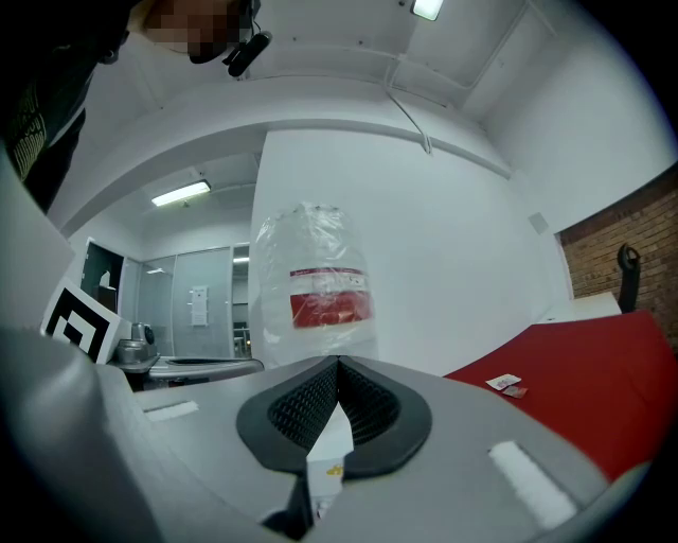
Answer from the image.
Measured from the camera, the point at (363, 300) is 30.0 cm away.
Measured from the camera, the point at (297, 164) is 65.2 cm away.
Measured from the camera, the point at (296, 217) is 28.9 cm away.
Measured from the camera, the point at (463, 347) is 55.4 cm away.
